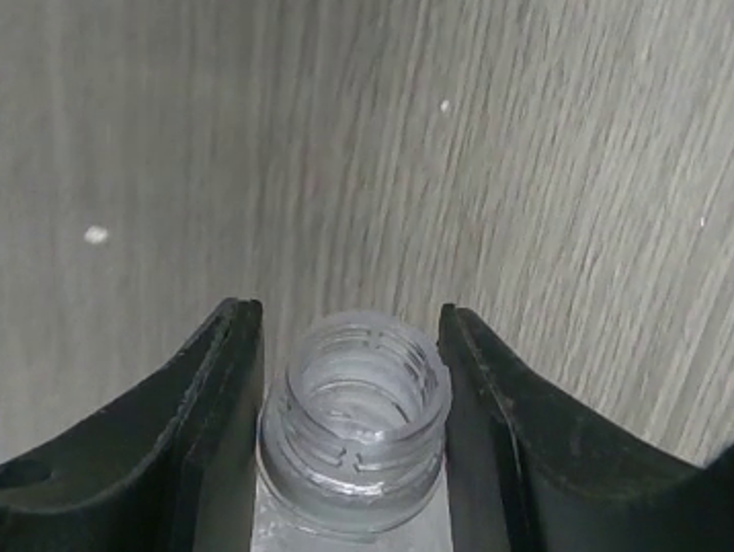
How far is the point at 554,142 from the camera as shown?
0.621 ft

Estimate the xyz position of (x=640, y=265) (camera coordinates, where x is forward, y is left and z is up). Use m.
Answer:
(0.206, -0.070, 0.003)

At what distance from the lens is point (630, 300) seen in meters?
0.213

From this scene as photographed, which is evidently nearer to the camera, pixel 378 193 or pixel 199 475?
pixel 199 475

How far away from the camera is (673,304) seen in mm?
213

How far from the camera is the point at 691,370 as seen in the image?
224mm

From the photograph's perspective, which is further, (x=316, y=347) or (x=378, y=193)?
(x=378, y=193)

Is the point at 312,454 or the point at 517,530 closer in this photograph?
the point at 517,530

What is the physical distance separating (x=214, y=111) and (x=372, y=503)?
0.337 ft

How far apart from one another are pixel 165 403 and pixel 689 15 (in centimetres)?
14.0

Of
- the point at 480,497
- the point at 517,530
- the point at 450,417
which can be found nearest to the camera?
the point at 517,530

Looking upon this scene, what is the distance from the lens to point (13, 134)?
196mm

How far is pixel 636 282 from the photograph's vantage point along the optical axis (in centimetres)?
20.9

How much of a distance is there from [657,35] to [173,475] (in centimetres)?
14.5

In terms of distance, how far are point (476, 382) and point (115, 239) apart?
0.447ft

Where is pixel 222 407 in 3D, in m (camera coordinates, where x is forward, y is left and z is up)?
(0.099, 0.018, -0.016)

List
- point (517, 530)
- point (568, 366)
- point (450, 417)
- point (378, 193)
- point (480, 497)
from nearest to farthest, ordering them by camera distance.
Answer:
1. point (517, 530)
2. point (480, 497)
3. point (450, 417)
4. point (378, 193)
5. point (568, 366)

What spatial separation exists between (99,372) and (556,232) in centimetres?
13.6

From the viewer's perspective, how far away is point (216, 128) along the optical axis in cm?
19.2

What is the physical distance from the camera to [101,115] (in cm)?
19.2

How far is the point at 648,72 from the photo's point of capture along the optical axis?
178 millimetres

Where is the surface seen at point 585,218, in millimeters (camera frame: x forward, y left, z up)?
(200, -54, 14)

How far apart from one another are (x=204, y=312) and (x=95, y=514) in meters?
0.172
